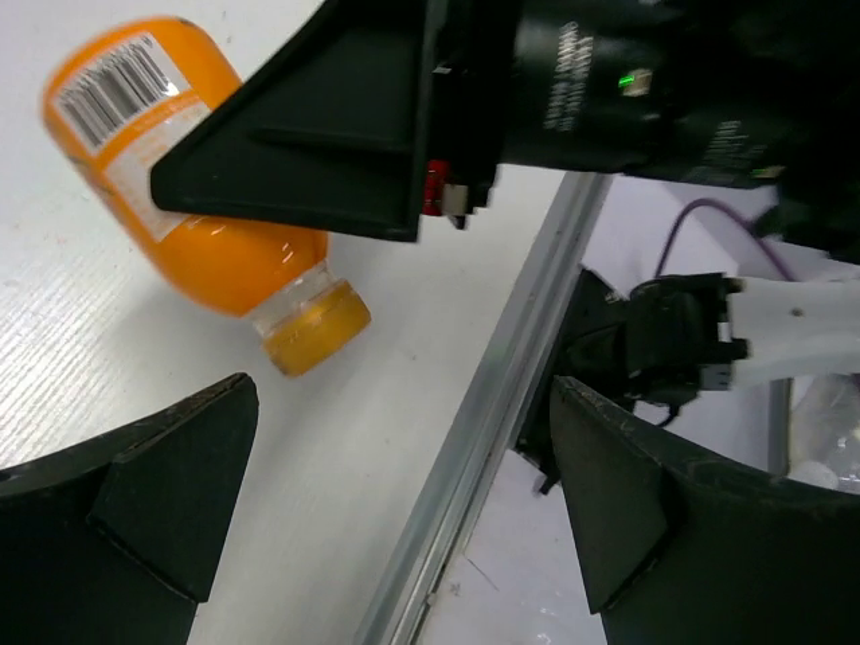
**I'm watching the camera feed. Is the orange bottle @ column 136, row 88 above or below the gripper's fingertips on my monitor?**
above

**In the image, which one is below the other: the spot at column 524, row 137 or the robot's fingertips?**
the robot's fingertips

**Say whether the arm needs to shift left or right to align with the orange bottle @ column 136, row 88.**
left

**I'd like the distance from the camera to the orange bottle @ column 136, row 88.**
0.155 m

